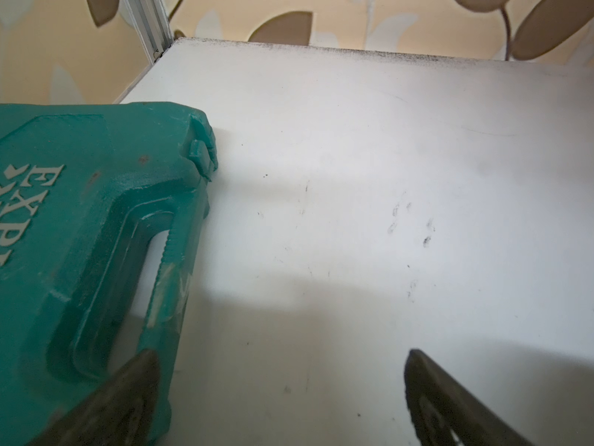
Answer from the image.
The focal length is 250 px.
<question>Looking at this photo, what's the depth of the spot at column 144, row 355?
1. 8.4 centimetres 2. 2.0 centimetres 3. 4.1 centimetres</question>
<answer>1. 8.4 centimetres</answer>
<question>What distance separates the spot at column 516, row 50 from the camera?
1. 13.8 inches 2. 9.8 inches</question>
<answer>1. 13.8 inches</answer>
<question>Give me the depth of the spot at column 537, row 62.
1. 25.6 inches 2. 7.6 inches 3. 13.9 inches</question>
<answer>3. 13.9 inches</answer>
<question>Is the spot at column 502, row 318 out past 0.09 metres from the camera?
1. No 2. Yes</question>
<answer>2. Yes</answer>
